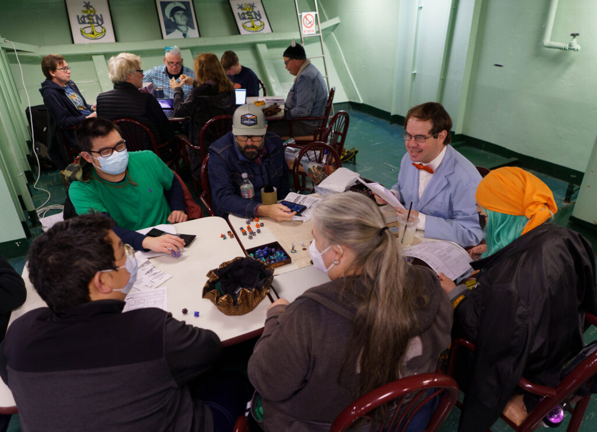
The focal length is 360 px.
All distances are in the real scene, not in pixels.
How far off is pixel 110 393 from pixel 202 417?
37 cm

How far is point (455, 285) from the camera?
1.50m

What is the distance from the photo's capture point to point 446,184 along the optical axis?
2004mm

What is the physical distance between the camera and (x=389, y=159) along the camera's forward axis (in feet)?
15.9

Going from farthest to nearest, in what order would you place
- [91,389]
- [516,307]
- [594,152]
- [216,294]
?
1. [594,152]
2. [216,294]
3. [516,307]
4. [91,389]

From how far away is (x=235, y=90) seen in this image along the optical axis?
400 centimetres

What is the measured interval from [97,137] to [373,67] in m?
5.56

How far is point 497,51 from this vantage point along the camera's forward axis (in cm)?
439

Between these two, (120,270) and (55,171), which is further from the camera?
(55,171)

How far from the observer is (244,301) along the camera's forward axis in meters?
1.37

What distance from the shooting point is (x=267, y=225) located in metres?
1.97

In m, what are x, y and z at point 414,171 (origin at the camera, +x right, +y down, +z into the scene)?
(0.70, -0.27, 2.16)

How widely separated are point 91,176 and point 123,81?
1.82 m

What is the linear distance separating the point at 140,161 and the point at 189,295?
1040 mm

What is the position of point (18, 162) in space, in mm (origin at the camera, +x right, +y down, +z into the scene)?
(-2794, -536, 3602)

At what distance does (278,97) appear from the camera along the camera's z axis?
15.0ft

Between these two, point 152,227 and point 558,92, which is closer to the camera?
point 152,227

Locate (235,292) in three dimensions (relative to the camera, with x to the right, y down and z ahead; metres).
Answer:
(-0.25, 0.30, 1.43)

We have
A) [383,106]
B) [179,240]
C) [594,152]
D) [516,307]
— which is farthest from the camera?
[383,106]

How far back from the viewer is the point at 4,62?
4637 mm

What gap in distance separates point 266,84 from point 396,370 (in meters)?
6.40

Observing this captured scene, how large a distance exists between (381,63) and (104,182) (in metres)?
5.45

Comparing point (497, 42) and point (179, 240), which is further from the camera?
point (497, 42)
